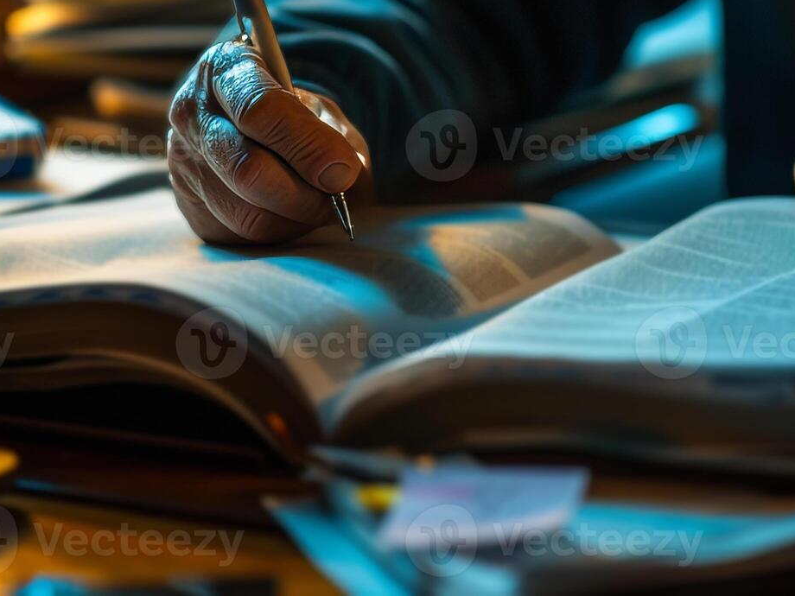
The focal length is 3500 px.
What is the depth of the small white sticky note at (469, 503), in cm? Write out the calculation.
Endpoints: (389, 507), (578, 507)
Real size ≈ 8.1 cm
Size in the image = 578 - 389 = 189 px
Distance = focal length · real size / size in the image = 3500 · 8.1 / 189 = 150.0 cm
